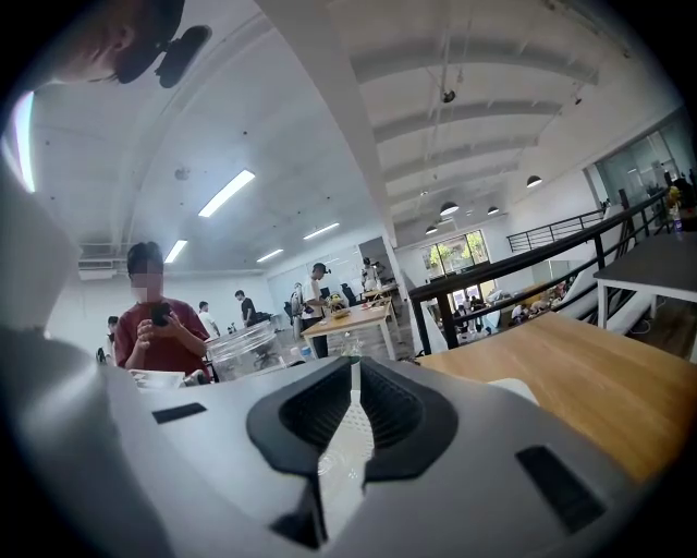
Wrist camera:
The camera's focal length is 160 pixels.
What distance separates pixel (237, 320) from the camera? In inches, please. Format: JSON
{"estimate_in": 183.0}
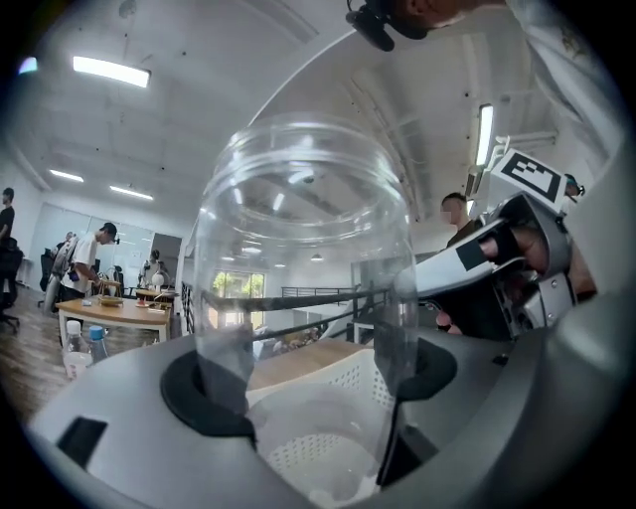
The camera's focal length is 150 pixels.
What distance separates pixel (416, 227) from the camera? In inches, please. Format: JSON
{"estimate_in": 194.2}
